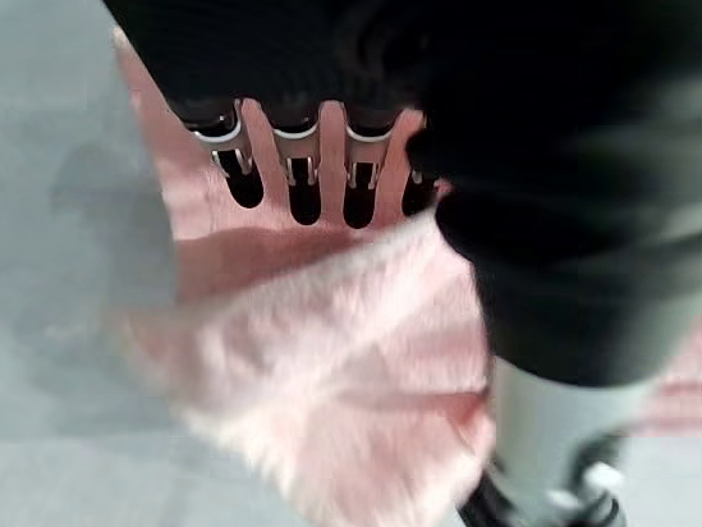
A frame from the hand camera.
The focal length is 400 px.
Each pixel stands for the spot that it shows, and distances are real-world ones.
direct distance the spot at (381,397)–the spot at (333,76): 187 millimeters
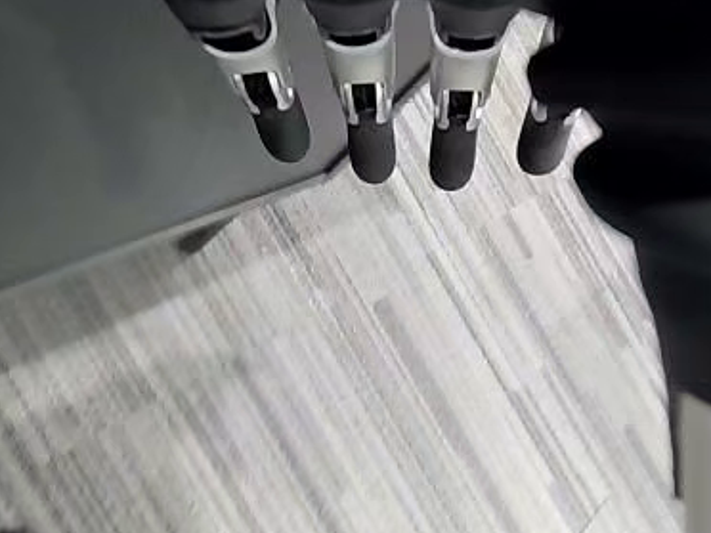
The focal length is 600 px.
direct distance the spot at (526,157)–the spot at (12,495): 546 millimeters
